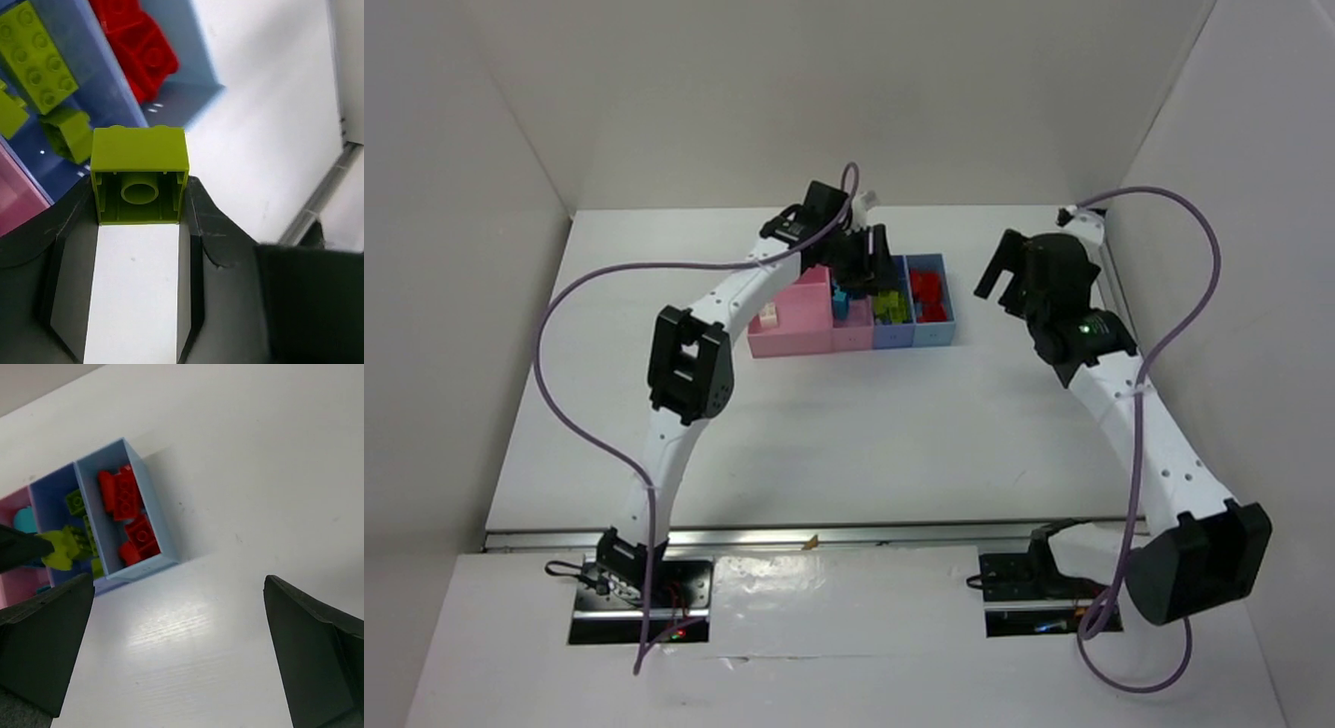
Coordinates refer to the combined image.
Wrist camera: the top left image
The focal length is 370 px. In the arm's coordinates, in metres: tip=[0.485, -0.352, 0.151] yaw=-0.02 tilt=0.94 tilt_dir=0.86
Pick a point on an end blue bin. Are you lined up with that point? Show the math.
End blue bin: at (186, 39)
Spot straight below the gripper: (132, 185)
Error right in the image ≈ 0.109 m
Error up in the image ≈ 0.066 m
Image right, in the arm's axes = (cos(yaw), sin(yaw)) = (cos(-0.02), sin(-0.02)) = (1.000, -0.020)
Image up, in the arm's axes = (-sin(yaw), cos(yaw)) = (0.020, 1.000)
Move = error right × image right + error up × image up = 0.109 × (1.000, -0.020) + 0.066 × (0.020, 1.000) = (0.110, 0.064) m
New position = tip + move = (0.485, -0.352) + (0.110, 0.064) = (0.595, -0.288) m
Distance to move = √(0.110² + 0.064²) = 0.127 m
Lined up (within 0.02 m)? 0.127 ≥ 0.02, so no
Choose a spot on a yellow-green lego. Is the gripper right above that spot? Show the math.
Yellow-green lego: at (139, 161)
Spot straight below the gripper: (132, 185)
Error right in the image ≈ -0.012 m
Error up in the image ≈ 0.016 m
Image right, in the arm's axes = (cos(yaw), sin(yaw)) = (cos(-0.02), sin(-0.02)) = (1.000, -0.020)
Image up, in the arm's axes = (-sin(yaw), cos(yaw)) = (0.020, 1.000)
Move = error right × image right + error up × image up = -0.012 × (1.000, -0.020) + 0.016 × (0.020, 1.000) = (-0.012, 0.016) m
New position = tip + move = (0.485, -0.352) + (-0.012, 0.016) = (0.473, -0.336) m
Distance to move = √((-0.012)² + 0.016²) = 0.02000 m
Lined up (within 0.02 m)? 0.02000 ≥ 0.02, so no
